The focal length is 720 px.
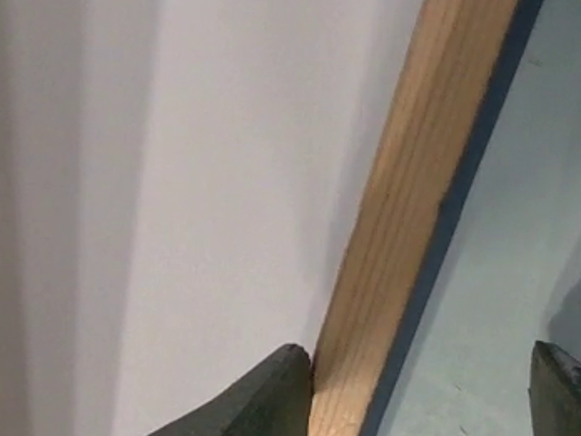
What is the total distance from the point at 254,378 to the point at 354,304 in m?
0.03

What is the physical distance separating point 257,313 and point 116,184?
0.157 feet

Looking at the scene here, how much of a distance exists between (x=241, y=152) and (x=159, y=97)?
24 mm

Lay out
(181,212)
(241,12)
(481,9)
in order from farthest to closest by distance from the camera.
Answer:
(181,212)
(241,12)
(481,9)

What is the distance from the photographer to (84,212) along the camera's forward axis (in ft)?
0.64

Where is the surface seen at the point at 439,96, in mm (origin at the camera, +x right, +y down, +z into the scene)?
(25, -20, 119)

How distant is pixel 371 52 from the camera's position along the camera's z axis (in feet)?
0.46

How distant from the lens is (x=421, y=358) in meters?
0.15

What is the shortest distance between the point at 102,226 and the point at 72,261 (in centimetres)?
1.6

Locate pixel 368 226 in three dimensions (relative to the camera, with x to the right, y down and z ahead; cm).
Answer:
(1.4, 0.2, 13.2)

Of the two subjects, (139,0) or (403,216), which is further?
(139,0)

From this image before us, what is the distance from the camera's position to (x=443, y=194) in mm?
124

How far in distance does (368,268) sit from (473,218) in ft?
0.08

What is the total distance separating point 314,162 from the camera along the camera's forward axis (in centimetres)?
15.5

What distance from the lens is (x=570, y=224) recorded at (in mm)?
130

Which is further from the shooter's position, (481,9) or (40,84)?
(40,84)

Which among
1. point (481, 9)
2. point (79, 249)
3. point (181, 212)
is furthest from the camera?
point (79, 249)

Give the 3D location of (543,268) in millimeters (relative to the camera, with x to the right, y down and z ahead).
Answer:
(49, 10, 134)

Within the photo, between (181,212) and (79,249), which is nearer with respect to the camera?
(181,212)

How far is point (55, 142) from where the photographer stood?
0.19 meters

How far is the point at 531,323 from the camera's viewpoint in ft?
0.46

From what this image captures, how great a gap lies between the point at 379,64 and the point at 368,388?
0.212ft

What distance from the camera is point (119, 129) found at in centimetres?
18.2
